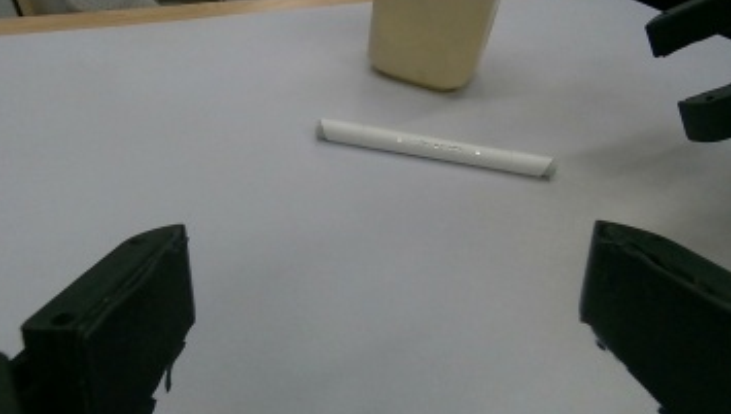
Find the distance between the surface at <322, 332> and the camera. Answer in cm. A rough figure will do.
18 centimeters

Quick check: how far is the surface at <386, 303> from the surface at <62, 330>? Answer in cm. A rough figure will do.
15 centimeters

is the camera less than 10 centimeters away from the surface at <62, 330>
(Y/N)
Y

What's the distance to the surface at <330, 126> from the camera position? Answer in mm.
279 millimeters

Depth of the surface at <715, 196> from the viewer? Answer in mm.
288 millimeters

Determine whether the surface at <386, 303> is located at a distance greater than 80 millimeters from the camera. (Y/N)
Y

